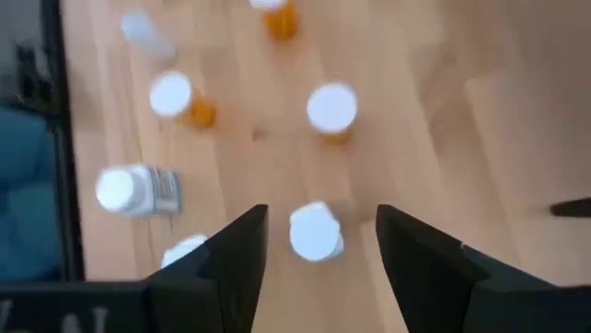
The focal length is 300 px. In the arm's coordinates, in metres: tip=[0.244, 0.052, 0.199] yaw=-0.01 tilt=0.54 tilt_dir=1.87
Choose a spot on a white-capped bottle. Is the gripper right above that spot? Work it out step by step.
White-capped bottle: pixel (316, 230)
Spot straight below the gripper: (340, 216)
Offset right in the picture ≈ -0.016 m
Offset up in the picture ≈ -0.011 m
Picture right, in the arm's axes = (cos(yaw), sin(yaw)) = (cos(-0.01), sin(-0.01)) = (1.000, -0.010)
Picture up, in the arm's axes = (-sin(yaw), cos(yaw)) = (0.010, 1.000)
Move = offset right × picture right + offset up × picture up = -0.016 × (1.000, -0.010) + (-0.011) × (0.010, 1.000) = (-0.016, -0.011) m
Goal = tip + move = (0.244, 0.052) + (-0.016, -0.011) = (0.228, 0.041) m
Distance to move = √((-0.016)² + (-0.011)²) = 0.019 m
Lined up (within 0.02 m)? 0.019 < 0.02, so yes
